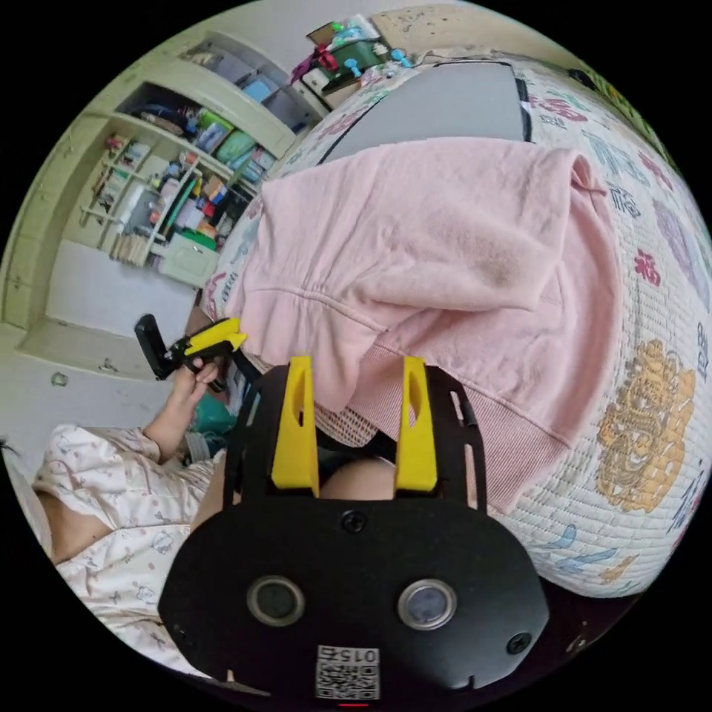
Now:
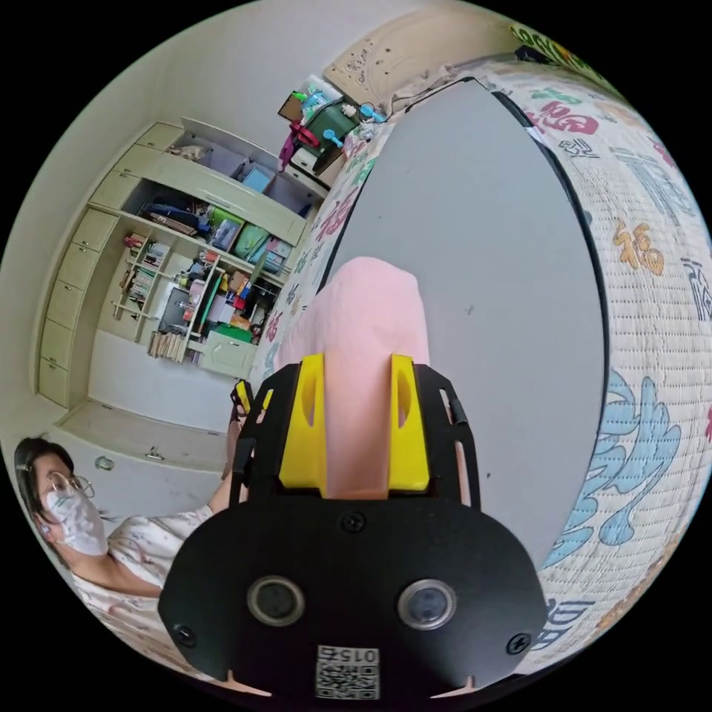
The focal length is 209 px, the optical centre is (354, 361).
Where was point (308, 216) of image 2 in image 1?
[299, 133]
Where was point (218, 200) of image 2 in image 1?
[213, 104]
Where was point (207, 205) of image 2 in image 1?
[200, 107]
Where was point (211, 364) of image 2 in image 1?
[171, 269]
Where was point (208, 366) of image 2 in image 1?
[167, 272]
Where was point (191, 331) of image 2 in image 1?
[156, 234]
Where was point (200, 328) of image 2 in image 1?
[166, 231]
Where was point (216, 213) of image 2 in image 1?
[207, 116]
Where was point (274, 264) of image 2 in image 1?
[252, 174]
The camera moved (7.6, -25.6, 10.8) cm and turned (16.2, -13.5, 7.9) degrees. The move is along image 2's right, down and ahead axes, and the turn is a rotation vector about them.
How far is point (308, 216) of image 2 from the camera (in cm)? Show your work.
Same point in image 1: (299, 133)
Lens distortion: too large to triangulate
Depth ≈ 256.7 cm
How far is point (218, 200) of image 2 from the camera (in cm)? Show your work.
Same point in image 1: (213, 104)
Lens distortion: too large to triangulate
Depth ≈ 180.3 cm
